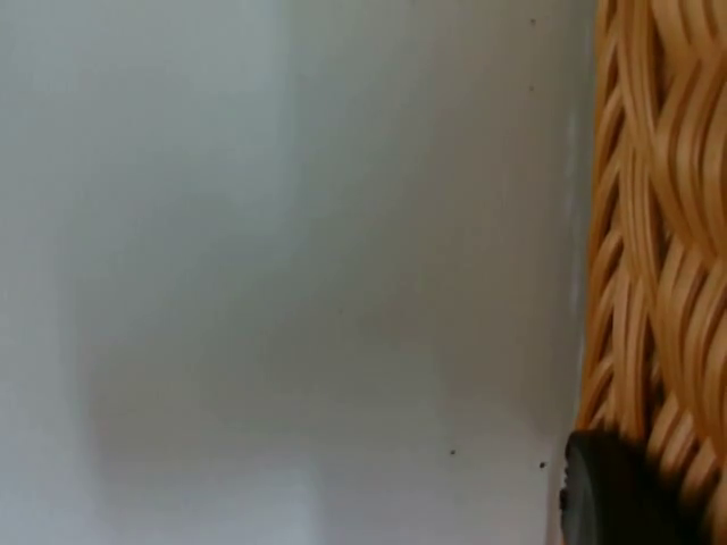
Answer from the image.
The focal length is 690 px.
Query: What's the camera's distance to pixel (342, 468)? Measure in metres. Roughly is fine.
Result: 0.13m
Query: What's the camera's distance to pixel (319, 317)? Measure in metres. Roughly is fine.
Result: 0.12m
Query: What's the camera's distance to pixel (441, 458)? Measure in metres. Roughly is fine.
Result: 0.14m
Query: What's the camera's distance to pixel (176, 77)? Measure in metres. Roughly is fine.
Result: 0.10m
